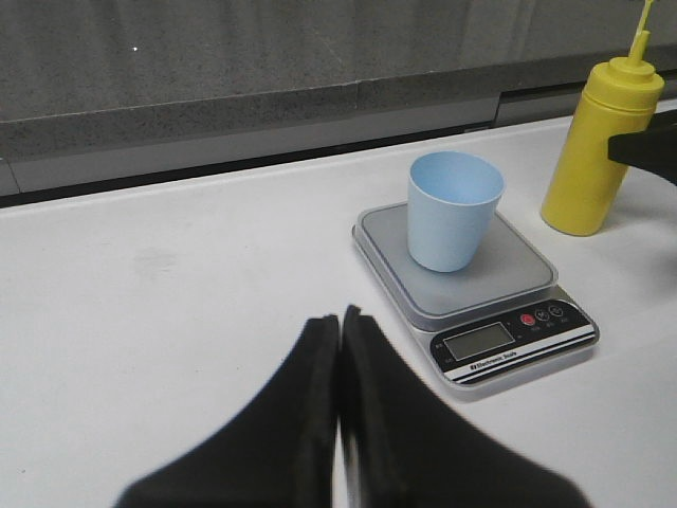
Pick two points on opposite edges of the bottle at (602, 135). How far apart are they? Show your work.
Actual size ≈ 20.0 cm
Edges: (561, 230), (648, 32)
Size in pixels = √((648 − 561)² + (230 − 32)²) = 216 px
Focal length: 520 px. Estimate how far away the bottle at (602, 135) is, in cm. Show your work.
Distance = focal length × actual size / size in pixels = 520 × 20.0 / 216 = 48.1 cm
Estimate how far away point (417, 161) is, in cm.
42.6
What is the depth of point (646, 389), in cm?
40.7
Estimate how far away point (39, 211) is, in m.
0.54
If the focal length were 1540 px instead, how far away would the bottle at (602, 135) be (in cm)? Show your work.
Distance = focal length × actual size / size in pixels = 1540 × 20.0 / 216 = 142.6 cm
